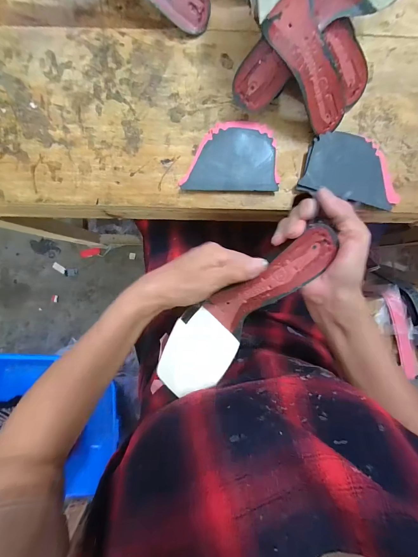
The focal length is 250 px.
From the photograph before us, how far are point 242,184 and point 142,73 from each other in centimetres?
20.7

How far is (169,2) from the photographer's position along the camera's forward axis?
1.069 ft

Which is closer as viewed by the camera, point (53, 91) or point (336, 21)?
point (336, 21)

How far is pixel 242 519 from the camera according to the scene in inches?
5.74

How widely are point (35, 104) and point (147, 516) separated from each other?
18.80 inches

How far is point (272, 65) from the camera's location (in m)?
0.300

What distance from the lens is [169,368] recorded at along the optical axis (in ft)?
0.922

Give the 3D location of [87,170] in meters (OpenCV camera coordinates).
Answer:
(-0.169, -0.151, 0.352)

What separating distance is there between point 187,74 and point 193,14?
7.0 cm

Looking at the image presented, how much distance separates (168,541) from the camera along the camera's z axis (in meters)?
0.140

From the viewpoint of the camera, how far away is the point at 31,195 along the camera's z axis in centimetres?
34.8

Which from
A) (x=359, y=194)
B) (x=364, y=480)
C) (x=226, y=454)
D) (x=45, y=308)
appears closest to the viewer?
(x=364, y=480)

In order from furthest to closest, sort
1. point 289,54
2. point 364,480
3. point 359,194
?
point 359,194, point 289,54, point 364,480

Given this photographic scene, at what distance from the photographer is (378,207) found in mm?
350

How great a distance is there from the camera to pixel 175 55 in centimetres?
34.8

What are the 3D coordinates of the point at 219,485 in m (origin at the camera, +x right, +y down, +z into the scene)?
(0.007, 0.128, 0.156)

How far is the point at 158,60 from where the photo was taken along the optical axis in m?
0.349

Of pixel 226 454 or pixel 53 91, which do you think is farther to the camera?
pixel 53 91

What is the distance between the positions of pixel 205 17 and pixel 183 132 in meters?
0.151

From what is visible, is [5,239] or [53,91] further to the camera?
[5,239]

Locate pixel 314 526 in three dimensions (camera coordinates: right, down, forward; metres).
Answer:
(0.060, 0.141, 0.144)

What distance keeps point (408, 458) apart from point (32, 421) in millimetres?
299

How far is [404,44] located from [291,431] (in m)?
0.518
